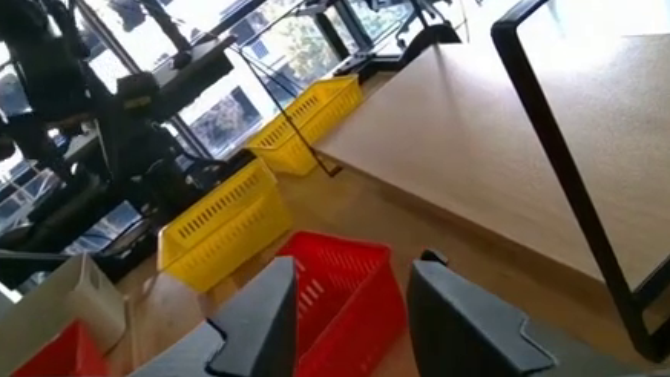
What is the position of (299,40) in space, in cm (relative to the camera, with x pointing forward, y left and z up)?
(337.6, 24.5, 100.5)

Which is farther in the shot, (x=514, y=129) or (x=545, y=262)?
(x=514, y=129)

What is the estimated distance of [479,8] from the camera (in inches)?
137.63

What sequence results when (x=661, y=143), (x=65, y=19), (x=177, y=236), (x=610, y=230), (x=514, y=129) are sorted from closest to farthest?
(x=610, y=230) < (x=661, y=143) < (x=514, y=129) < (x=65, y=19) < (x=177, y=236)

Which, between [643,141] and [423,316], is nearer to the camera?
[423,316]

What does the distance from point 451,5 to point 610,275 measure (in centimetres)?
364.9

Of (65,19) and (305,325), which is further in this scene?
(65,19)

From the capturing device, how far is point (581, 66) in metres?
0.400

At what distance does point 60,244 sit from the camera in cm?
99.7

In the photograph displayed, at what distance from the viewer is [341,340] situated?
296mm

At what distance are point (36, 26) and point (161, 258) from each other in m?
0.257

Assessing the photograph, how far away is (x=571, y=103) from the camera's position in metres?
0.368

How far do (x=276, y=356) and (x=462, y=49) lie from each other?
21.32 inches

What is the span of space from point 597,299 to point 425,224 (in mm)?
159

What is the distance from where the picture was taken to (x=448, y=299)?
8.3 centimetres

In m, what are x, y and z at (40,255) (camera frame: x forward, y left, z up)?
(0.688, 0.425, -0.096)

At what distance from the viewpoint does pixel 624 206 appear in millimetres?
261

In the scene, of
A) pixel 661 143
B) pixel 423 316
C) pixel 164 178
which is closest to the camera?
pixel 423 316

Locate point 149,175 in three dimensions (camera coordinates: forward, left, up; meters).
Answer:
(0.706, 0.270, 0.019)

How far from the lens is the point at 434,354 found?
89 millimetres

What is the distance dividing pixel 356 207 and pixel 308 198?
3.60 inches

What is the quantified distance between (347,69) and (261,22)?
104.96 inches

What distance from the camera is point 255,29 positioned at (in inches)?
130.30
